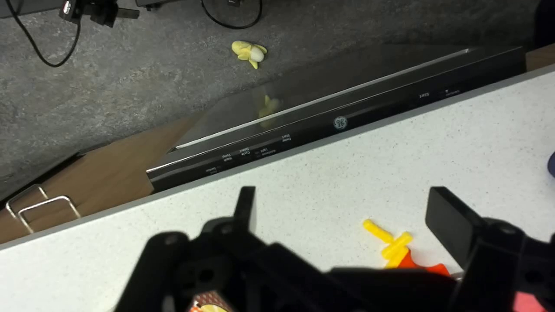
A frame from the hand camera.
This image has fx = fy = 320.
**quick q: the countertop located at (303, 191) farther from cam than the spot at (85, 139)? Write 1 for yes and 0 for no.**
0

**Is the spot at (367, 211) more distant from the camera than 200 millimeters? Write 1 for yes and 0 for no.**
1

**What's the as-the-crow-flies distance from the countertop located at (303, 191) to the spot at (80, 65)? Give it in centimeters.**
111 centimeters

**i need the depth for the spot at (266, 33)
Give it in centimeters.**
118 centimeters

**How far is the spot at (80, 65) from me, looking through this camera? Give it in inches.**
46 inches

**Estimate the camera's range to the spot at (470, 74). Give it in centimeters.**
49 centimeters

